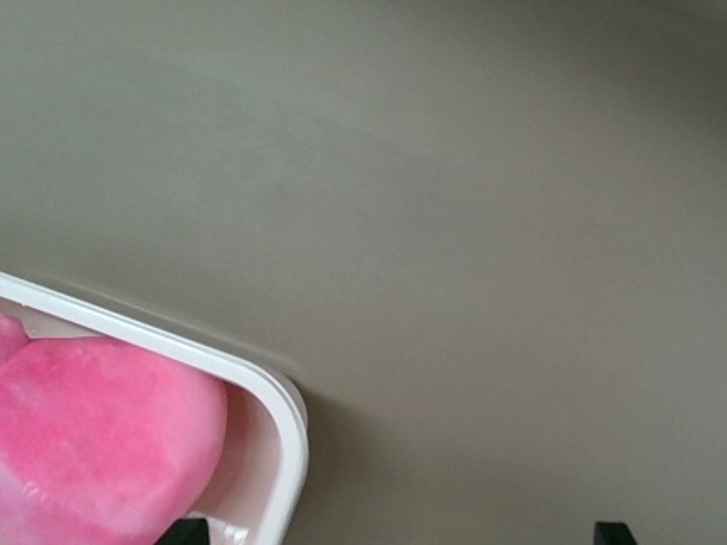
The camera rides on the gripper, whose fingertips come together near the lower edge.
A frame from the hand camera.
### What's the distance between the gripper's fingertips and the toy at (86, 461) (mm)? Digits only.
329

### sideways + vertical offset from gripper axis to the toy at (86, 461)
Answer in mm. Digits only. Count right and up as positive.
(-217, -69)

